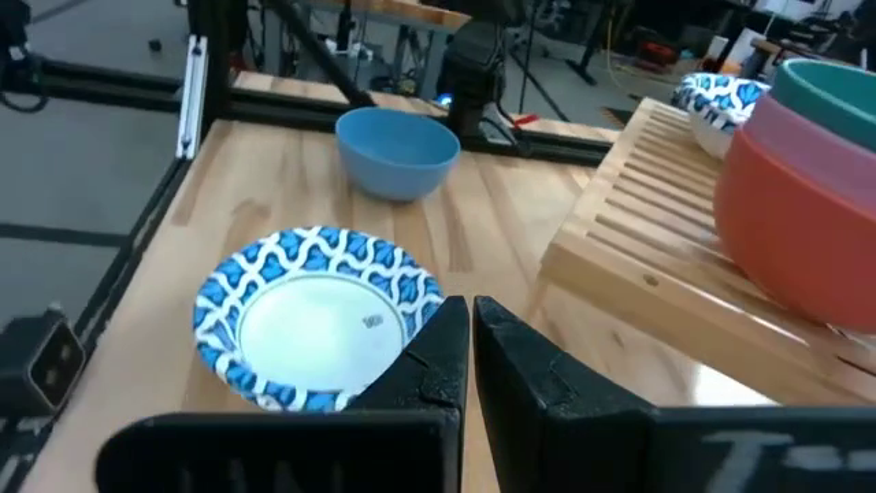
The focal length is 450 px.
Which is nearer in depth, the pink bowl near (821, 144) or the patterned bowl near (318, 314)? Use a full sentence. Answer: Of the pink bowl near (821, 144) and the patterned bowl near (318, 314), the lower depth value goes to the pink bowl.
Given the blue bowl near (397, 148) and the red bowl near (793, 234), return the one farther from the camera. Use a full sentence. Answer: Between the blue bowl near (397, 148) and the red bowl near (793, 234), the object deeper in the scene is the blue bowl.
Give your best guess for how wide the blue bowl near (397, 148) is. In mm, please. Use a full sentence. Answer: To fit around the blue bowl near (397, 148), the fingers should spread 129 millimeters.
